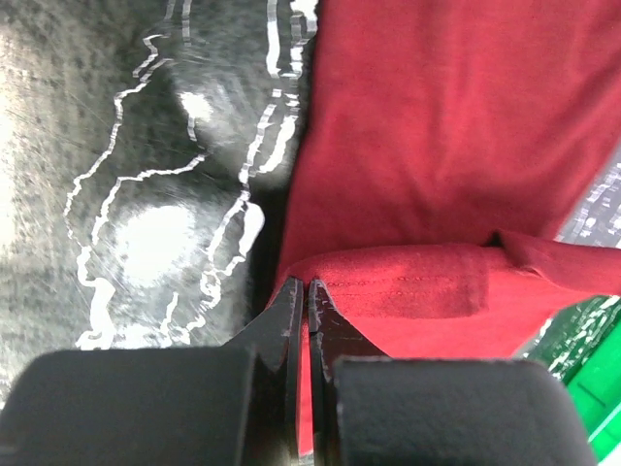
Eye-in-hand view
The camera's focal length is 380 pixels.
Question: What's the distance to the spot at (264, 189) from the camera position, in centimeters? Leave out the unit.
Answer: 17.4

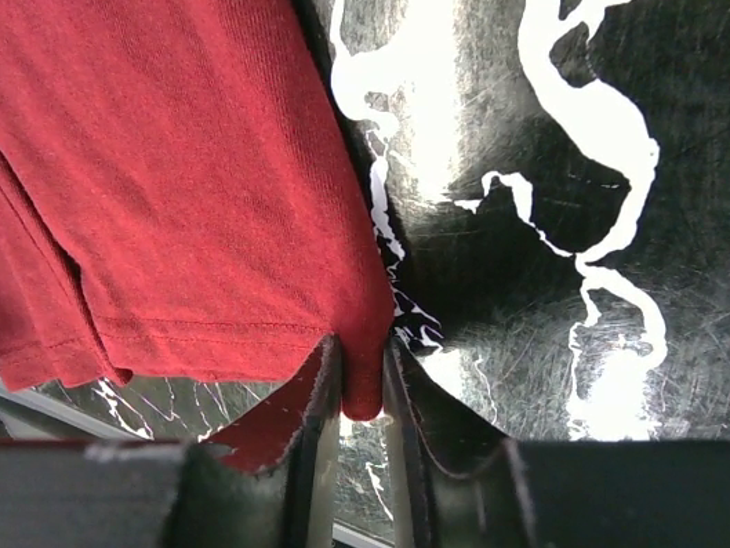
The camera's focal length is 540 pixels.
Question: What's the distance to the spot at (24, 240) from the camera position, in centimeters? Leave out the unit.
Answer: 20.1

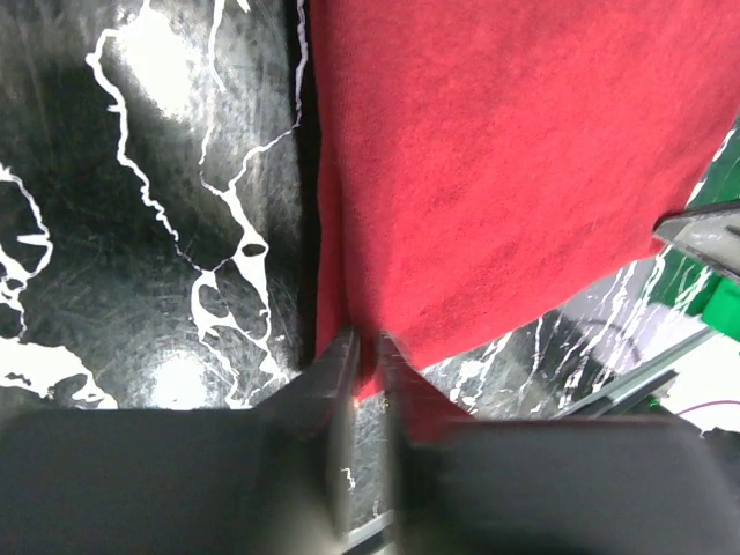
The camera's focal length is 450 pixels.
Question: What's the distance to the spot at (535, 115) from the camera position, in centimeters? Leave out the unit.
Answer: 15.8

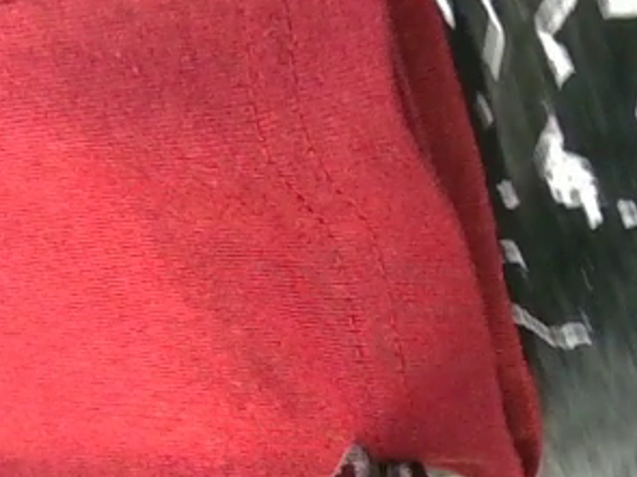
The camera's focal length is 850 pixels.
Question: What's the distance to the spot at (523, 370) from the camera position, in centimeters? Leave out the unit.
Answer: 13.2

